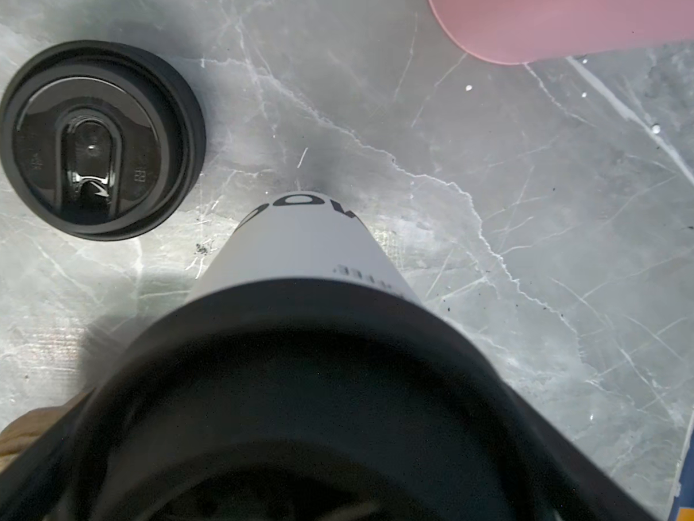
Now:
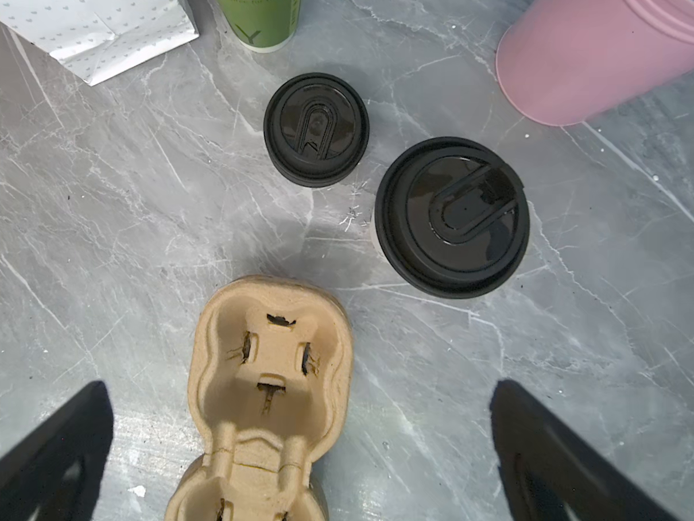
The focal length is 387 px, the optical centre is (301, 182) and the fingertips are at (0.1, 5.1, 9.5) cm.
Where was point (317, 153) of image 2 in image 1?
[104, 201]
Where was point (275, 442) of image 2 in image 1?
out of view
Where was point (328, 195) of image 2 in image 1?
[161, 231]
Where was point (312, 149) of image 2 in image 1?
[95, 194]
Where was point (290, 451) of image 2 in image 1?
out of view
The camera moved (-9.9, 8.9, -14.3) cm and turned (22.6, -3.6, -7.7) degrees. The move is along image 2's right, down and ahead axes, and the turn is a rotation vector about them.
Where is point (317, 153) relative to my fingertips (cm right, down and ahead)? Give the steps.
Same point in image 1: (104, 201)
Lens distortion: small
Without the rotation = (104, 201) rotated by (-22.6, 3.6, 7.7) degrees = (107, 334)
Shift in x = 107 - 317 = -210 px
Pixels from centre = 107 - 301 = -194 px
Depth = (focal length * move right - pixels from centre * move ahead) / shift = (387 * (-9.9) - (-194) * (-14.3)) / (-210) = (-3831.3 - 2774.2) / (-210) = -6605.5 / (-210) = 31.5 cm
Right of the camera ≈ 1.3 cm
Down from the camera ≈ -2.2 cm
Offset = (right, down, depth) - fingertips = (1.3, -2.2, 31.5) - (0.1, 5.1, 9.5) = (1.2, -7.3, 22.0) cm
Between the fingers? no
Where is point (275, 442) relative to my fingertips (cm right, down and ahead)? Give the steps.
Same point in image 1: out of view, so can't triangulate
Estimated depth ≈ 24.8 cm
Right of the camera ≈ -1.7 cm
Down from the camera ≈ 15.5 cm
Offset = (right, down, depth) - fingertips = (-1.7, 15.5, 24.8) - (0.1, 5.1, 9.5) = (-1.8, 10.4, 15.3) cm
Between the fingers? no
